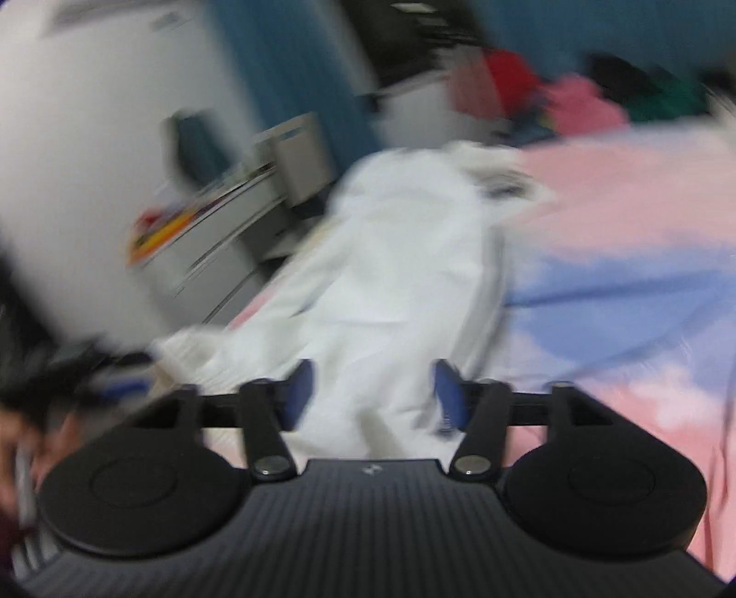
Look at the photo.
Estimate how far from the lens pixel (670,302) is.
About 0.21 m
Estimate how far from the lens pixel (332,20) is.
About 1.57 m
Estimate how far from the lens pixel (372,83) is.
About 1.83 m
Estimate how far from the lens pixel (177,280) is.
About 1.26 m
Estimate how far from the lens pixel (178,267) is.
About 1.26 m
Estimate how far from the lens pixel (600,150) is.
About 0.47 m
